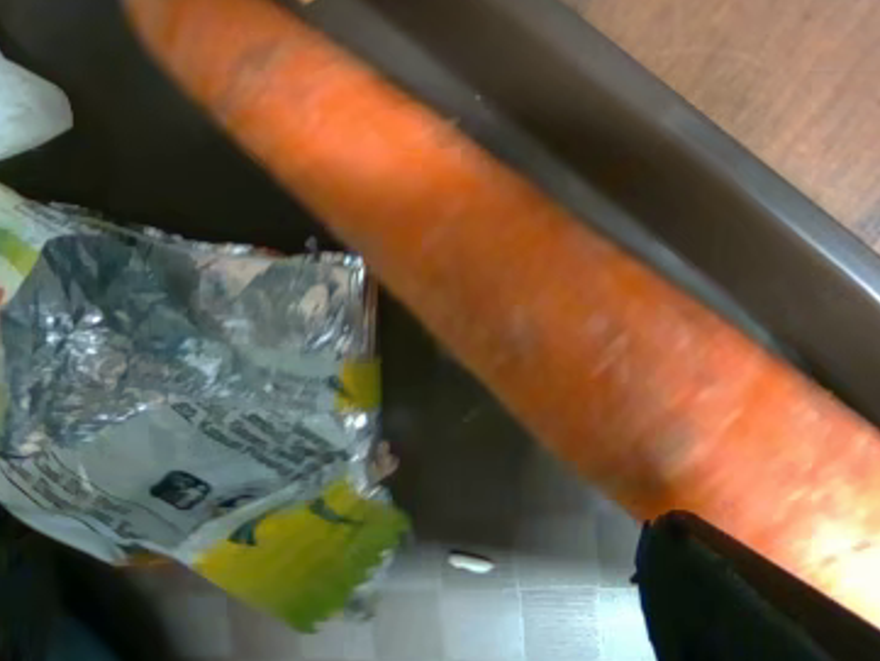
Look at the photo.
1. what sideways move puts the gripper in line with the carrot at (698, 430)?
right: 4.2 cm
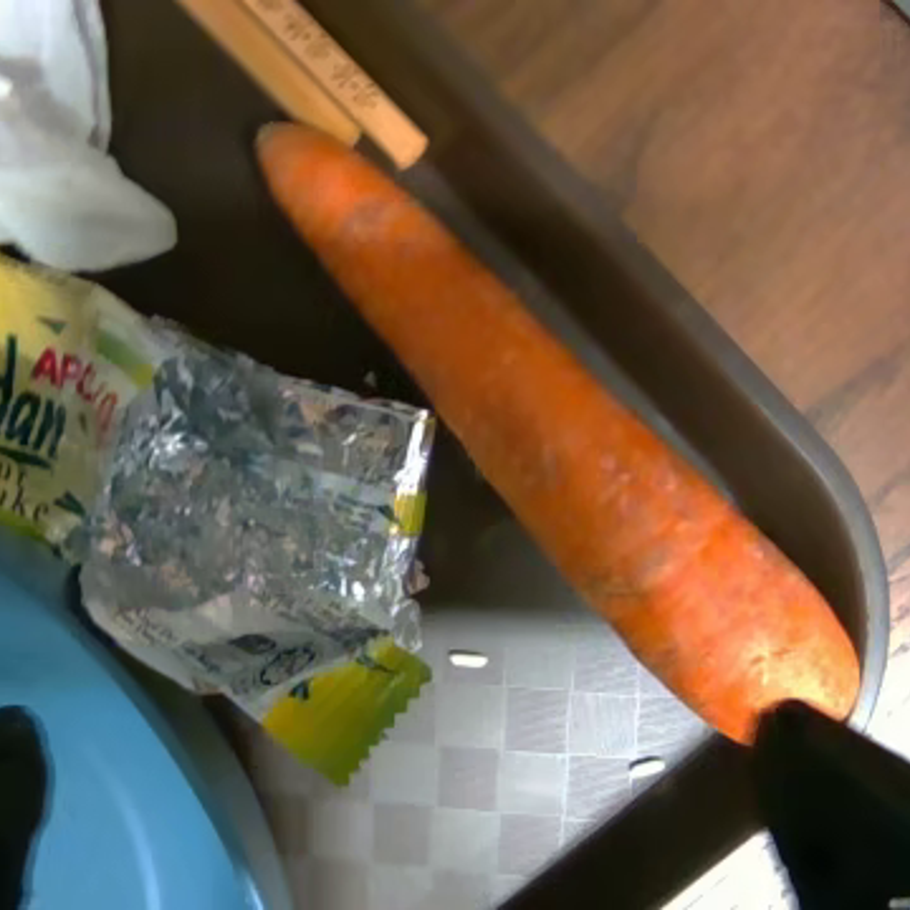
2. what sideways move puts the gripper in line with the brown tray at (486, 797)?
right: 1.8 cm
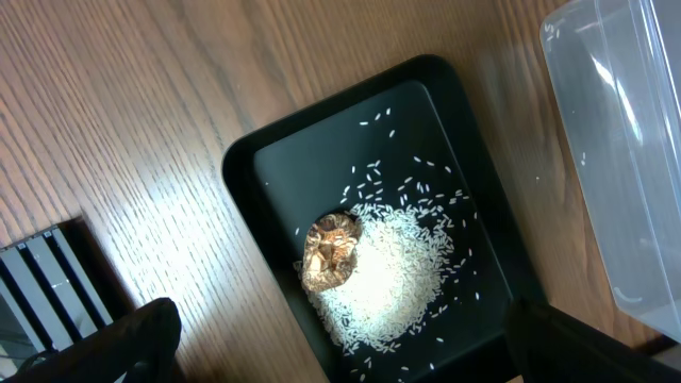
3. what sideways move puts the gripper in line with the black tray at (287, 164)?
left: 4.5 cm
